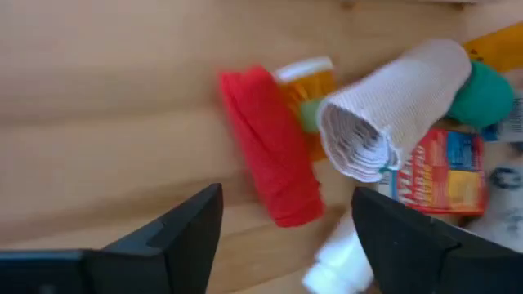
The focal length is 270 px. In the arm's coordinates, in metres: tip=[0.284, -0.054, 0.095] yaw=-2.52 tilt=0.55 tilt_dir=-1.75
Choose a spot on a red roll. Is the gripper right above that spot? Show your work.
Red roll: at (270, 147)
Where the gripper would land: (226, 178)
Error right in the picture ≈ 0.019 m
Error up in the picture ≈ 0.022 m
Picture right, in the arm's axes = (cos(yaw), sin(yaw)) = (cos(-2.52), sin(-2.52)) = (-0.813, -0.582)
Picture up, in the arm's axes = (-sin(yaw), cos(yaw)) = (0.582, -0.813)
Move = error right × picture right + error up × picture up = 0.019 × (-0.813, -0.582) + 0.022 × (0.582, -0.813) = (-0.003, -0.029) m
Goal = tip + move = (0.284, -0.054) + (-0.003, -0.029) = (0.281, -0.083) m
Distance to move = √((-0.003)² + (-0.029)²) = 0.029 m
Lined up (within 0.02 m)? 0.029 ≥ 0.02, so no
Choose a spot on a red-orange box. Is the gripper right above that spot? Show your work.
Red-orange box: at (445, 171)
Where the gripper would land: (226, 178)
Error right in the picture ≈ 0.196 m
Error up in the picture ≈ 0.002 m
Picture right, in the arm's axes = (cos(yaw), sin(yaw)) = (cos(-2.52), sin(-2.52)) = (-0.813, -0.582)
Picture up, in the arm's axes = (-sin(yaw), cos(yaw)) = (0.582, -0.813)
Move = error right × picture right + error up × picture up = 0.196 × (-0.813, -0.582) + 0.002 × (0.582, -0.813) = (-0.158, -0.116) m
Goal = tip + move = (0.284, -0.054) + (-0.158, -0.116) = (0.126, -0.170) m
Distance to move = √((-0.158)² + (-0.116)²) = 0.196 m
Lined up (within 0.02 m)? 0.196 ≥ 0.02, so no
